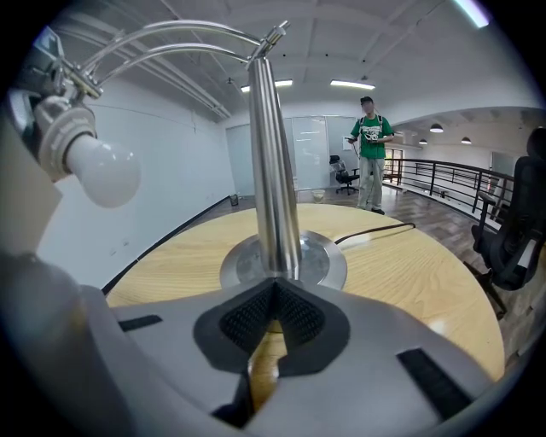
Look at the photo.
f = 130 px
Judge whether the surface at (339, 158) lies more than 6.8m away from the camera. Format: JSON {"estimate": false}
Which of these is closer to the viewer: the surface at (229, 243) or the surface at (310, 173)? Format: JSON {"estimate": "surface at (229, 243)"}
The surface at (160, 241) — depth? I need it in m. Format: JSON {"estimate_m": 1.79}
I'm wondering how far the surface at (229, 243) is from the surface at (310, 173). I need it in m. Format: JSON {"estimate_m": 4.38}
How far back from the lens is the surface at (179, 247)? I need it in m. Format: JSON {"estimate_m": 0.25}
